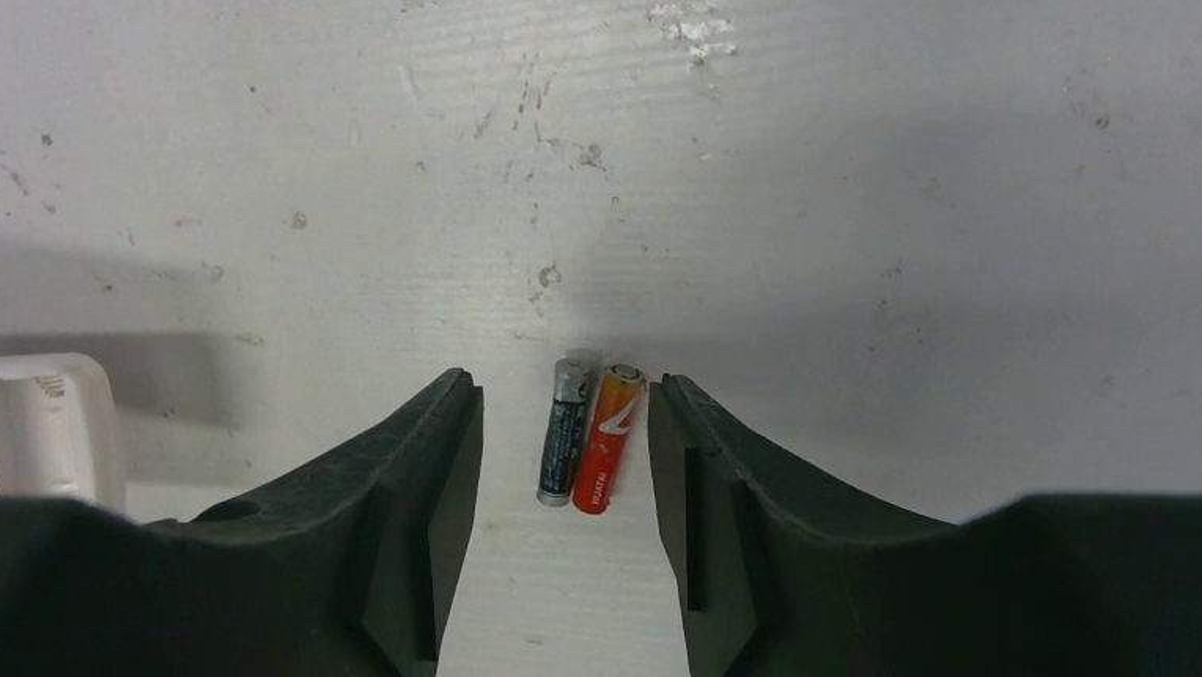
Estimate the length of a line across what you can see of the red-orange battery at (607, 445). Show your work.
Actual span ~ 4.3 cm
Opposite edges: (591, 512), (627, 365)
Apparent span = sqrt((627 - 591)**2 + (512 - 365)**2) = 151 px
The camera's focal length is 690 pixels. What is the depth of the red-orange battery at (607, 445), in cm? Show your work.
Depth = focal length * actual span / apparent span = 690 * 4.3 / 151 = 19.6 cm
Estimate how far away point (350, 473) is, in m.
0.09
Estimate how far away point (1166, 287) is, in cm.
14.9
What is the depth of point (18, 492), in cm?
18.7
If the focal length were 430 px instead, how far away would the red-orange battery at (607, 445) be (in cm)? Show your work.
Depth = focal length * actual span / apparent span = 430 * 4.3 / 151 = 12.2 cm
